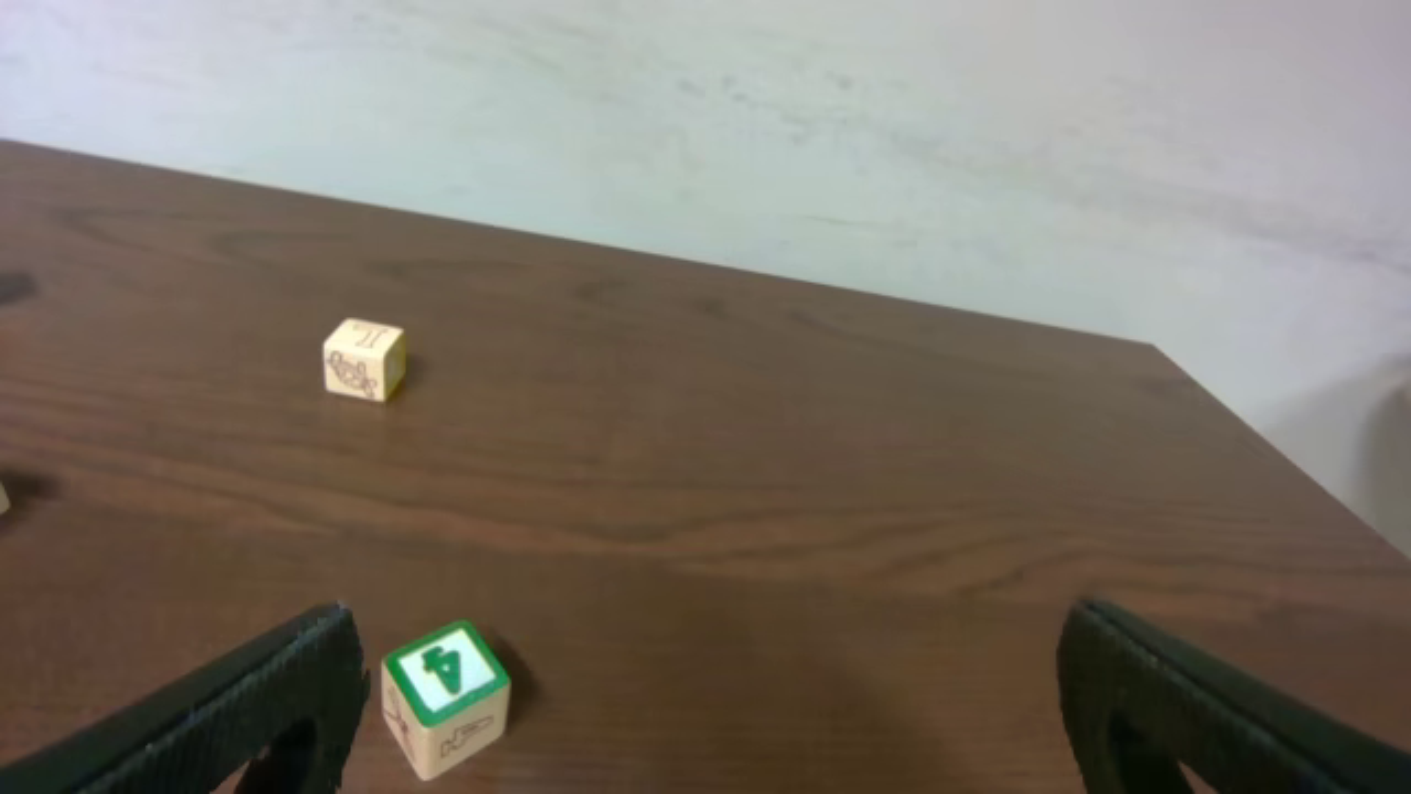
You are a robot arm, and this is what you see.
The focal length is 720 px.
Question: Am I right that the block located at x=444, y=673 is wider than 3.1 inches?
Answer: no

